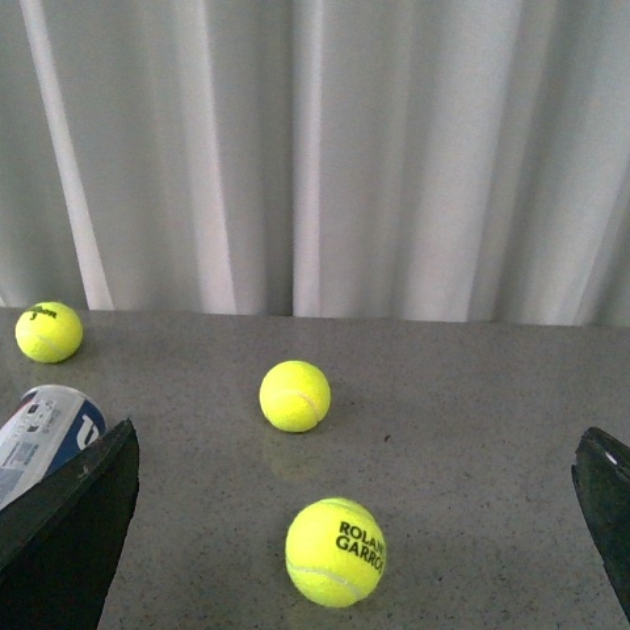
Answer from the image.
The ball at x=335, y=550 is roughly 6.6 centimeters across.
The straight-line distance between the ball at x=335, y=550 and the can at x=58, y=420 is 24.6 centimeters.
